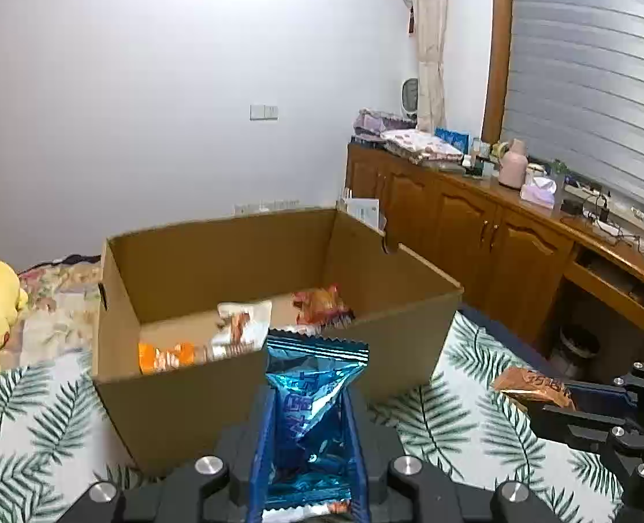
**Question:** Distance between the surface at column 581, row 206 and the surface at column 579, row 228 please
(Unit: meters)
**Answer:** 0.31 m

**Question:** If I'm looking through this camera, how far away is the surface at column 579, row 228? (Unit: meters)
**Answer:** 1.15 m

**Question:** Estimate how far from the lens the surface at column 581, row 206 is. (Unit: meters)
**Answer:** 1.34 m

**Question:** Any idea how far the surface at column 259, row 120 is from the surface at column 105, row 221? (Unit: meters)
**Answer:** 1.05 m

**Question:** what depth is the surface at column 264, row 46 at
(Unit: meters)
**Answer:** 1.75 m

**Question:** Depth-wise, how much farther is the surface at column 265, row 137 than the surface at column 136, row 42? (Unit: meters)
**Answer:** 0.63 m

**Question:** Estimate the camera's range to the surface at column 105, row 221. (Unit: meters)
**Answer:** 1.72 m

